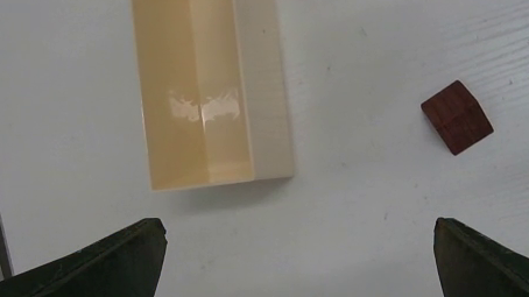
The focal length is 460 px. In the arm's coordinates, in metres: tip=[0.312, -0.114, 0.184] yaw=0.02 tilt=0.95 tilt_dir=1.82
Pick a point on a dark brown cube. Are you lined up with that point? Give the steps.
Dark brown cube: pixel (453, 110)
Going straight down, the gripper lands at: (382, 207)
Gap right in the picture ≈ 0.048 m
Gap up in the picture ≈ 0.061 m
Picture right, in the arm's axes = (cos(yaw), sin(yaw)) = (cos(0.02), sin(0.02)) = (1.000, 0.020)
Picture up, in the arm's axes = (-sin(yaw), cos(yaw)) = (-0.020, 1.000)
Move = gap right × picture right + gap up × picture up = 0.048 × (1.000, 0.020) + 0.061 × (-0.020, 1.000) = (0.047, 0.062) m
Goal = tip + move = (0.312, -0.114) + (0.047, 0.062) = (0.359, -0.052) m
Length of the move = √(0.047² + 0.062²) = 0.078 m
Lined up (within 0.02 m)? 0.078 ≥ 0.02, so no
